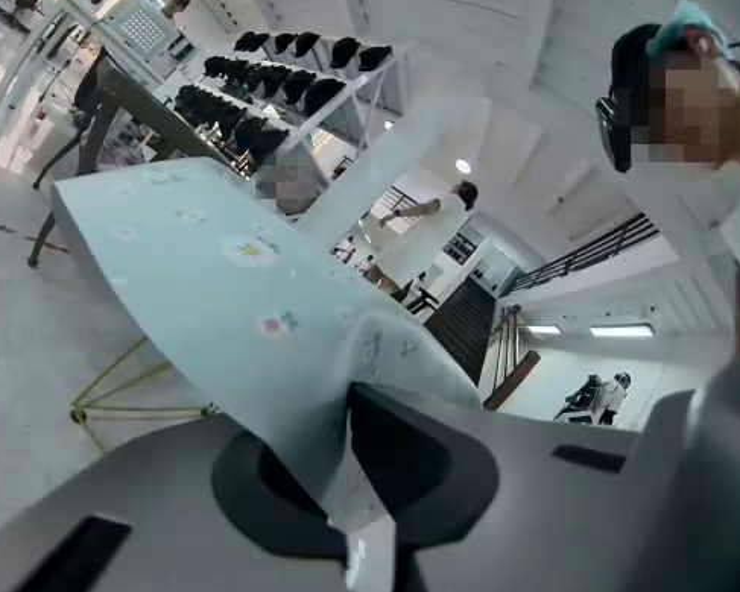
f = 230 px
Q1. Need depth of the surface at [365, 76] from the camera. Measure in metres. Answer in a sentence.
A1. I'd say 0.94 m.

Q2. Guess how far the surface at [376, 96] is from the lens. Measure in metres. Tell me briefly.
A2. Estimated at 1.10 m.

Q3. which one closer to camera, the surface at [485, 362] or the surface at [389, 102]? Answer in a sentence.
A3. The closer one is the surface at [389, 102].

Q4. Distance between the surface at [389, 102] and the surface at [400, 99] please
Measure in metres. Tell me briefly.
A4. Roughly 0.14 m.

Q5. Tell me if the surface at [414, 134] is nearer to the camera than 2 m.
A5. Yes.

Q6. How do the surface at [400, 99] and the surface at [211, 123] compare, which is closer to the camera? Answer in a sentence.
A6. The surface at [211, 123] is in front.

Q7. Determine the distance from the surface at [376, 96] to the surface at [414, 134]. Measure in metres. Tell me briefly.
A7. Straight line: 0.39 m.

